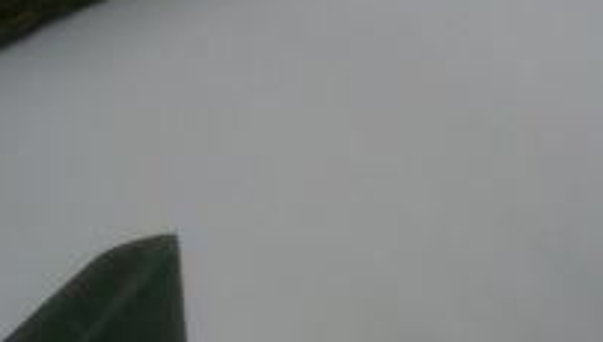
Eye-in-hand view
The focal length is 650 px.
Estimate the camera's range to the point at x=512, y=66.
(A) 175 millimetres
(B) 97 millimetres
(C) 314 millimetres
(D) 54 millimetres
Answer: C
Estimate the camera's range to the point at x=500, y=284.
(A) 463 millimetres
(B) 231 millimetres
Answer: B
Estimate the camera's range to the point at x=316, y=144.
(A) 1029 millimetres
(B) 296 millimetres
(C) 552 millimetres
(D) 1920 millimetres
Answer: B
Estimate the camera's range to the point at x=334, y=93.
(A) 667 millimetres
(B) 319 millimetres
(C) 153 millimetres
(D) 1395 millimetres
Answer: B
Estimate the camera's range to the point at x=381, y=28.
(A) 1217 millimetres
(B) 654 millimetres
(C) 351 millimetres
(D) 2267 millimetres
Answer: C
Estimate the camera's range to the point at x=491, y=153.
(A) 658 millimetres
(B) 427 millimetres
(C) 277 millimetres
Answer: C
